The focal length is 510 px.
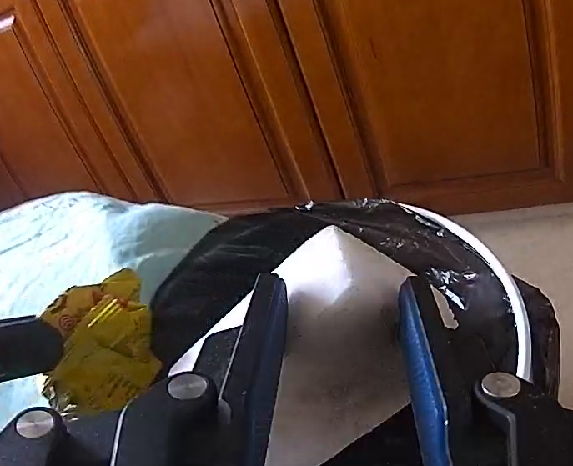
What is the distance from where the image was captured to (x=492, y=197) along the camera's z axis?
2.797 ft

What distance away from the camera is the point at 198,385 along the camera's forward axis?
88 mm

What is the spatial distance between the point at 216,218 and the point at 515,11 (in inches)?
19.78

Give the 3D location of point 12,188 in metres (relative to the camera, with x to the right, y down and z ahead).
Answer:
(-0.726, -0.092, 1.217)

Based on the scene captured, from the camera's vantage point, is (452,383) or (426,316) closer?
(452,383)

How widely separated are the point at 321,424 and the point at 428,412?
0.069 meters

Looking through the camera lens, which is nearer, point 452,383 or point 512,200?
point 452,383

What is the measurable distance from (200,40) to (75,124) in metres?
0.378

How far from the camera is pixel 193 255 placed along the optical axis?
291 mm

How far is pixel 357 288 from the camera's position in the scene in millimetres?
122

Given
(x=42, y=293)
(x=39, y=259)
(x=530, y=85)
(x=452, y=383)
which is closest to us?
(x=452, y=383)

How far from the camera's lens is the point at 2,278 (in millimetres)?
426

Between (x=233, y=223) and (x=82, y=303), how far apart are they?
133 millimetres

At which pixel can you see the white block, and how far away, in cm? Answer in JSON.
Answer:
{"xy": [340, 335], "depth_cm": 12.5}

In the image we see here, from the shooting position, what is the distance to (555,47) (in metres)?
0.629

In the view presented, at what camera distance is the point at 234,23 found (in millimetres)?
742

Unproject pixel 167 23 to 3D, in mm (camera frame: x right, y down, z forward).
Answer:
(-201, -333, 773)

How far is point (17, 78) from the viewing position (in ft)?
3.120
